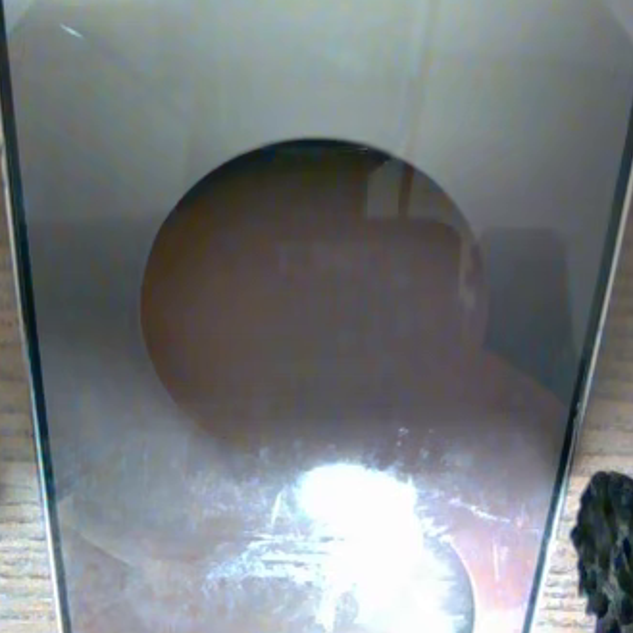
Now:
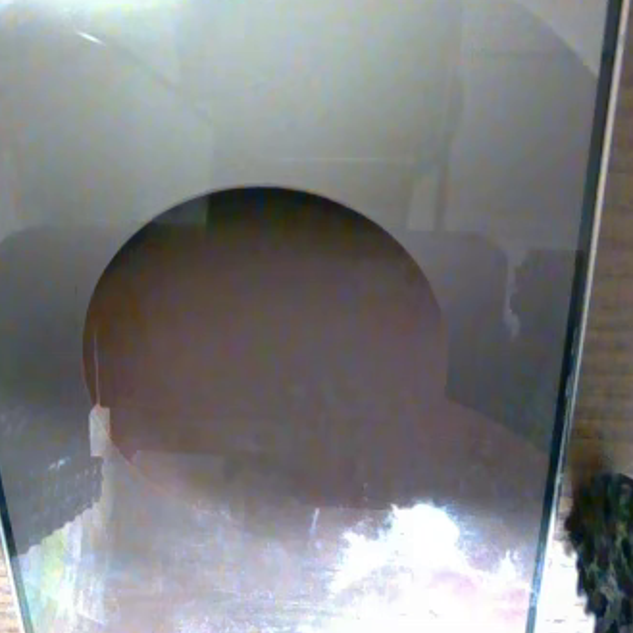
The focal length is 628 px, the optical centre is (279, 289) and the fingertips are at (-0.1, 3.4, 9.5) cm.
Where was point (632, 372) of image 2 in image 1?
out of view
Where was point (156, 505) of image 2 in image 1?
[200, 448]
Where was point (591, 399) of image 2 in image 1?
[607, 358]
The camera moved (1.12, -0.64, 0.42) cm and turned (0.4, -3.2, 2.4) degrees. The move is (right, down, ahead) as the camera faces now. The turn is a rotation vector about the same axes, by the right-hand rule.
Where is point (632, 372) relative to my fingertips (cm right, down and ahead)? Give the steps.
Match in image 1: out of view, so can't triangulate
Depth by eye ≈ 8.9 cm
Right of the camera = (x - centre x) * depth / focal length = (632 - 279) * 8.9 / 628 = 5.0 cm
Down from the camera = (y - centre y) * depth / focal length = (372 - 289) * 8.9 / 628 = 1.2 cm
From the fingertips = (right, down, depth) - fingertips = (5.0, 1.2, 8.9) - (-0.1, 3.4, 9.5) = (5.1, -2.2, -0.6) cm
Between the fingers? no
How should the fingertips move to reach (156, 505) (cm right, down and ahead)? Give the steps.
Match in image 1: (200, 448)
Lens distortion: small
Corrected for the turn = (200, 448) rotated by (-0.4, 3.2, -2.4) degrees = (242, 454)
Parallax in x = 242 - 156 = 86 px
Pixels from centre = 242 - 279 = -37 px
Depth = (focal length * move right - pixels from centre * move ahead) / parallax = (628 * 1.12 - (-37) * 0.42) / 86 = (703.36 - (-15.54)) / 86 = 718.9 / 86 = 8.4 cm
Right of the camera = (x - centre x) * depth / focal length = (156 - 279) * 8.4 / 628 = -1.6 cm
Down from the camera = (y - centre y) * depth / focal length = (505 - 289) * 8.4 / 628 = 2.9 cm
From the fingertips = (right, down, depth) - fingertips = (-1.6, 2.9, 8.4) - (-0.1, 3.4, 9.5) = (-1.5, -0.5, -1.1) cm
Between the fingers? yes
